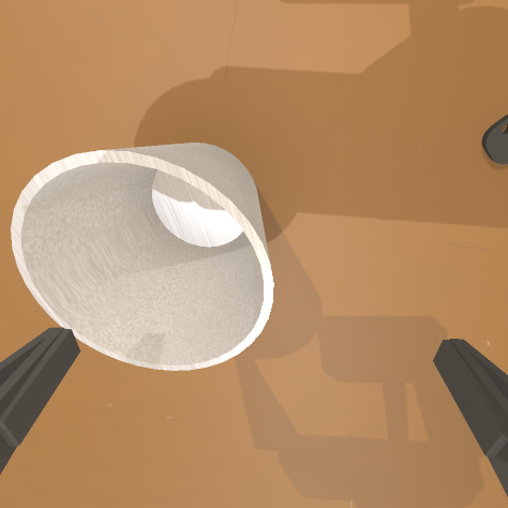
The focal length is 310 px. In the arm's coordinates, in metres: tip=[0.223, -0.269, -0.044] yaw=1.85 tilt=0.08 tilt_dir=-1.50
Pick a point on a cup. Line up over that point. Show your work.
Cup: pixel (148, 253)
Going straight down, the gripper lands at: (262, 315)
Offset right in the image ≈ -0.062 m
Offset up in the image ≈ -0.010 m, after correcting for the viewing angle (in raw pixels, the point is above the landing spot)
Image right, in the arm's axes = (cos(yaw), sin(yaw)) = (cos(1.85), sin(1.85)) = (-0.276, 0.961)
Image up, in the arm's axes = (-sin(yaw), cos(yaw)) = (-0.961, -0.276)
Move = offset right × image right + offset up × image up = -0.062 × (-0.276, 0.961) + (-0.010) × (-0.961, -0.276) = (0.027, -0.057) m
Target = tip + move = (0.223, -0.269) + (0.027, -0.057) = (0.250, -0.326) m
Length of the move = √(0.027² + (-0.057)²) = 0.063 m
Lined up to begin with (within 0.02 m)? 0.063 ≥ 0.02, so no
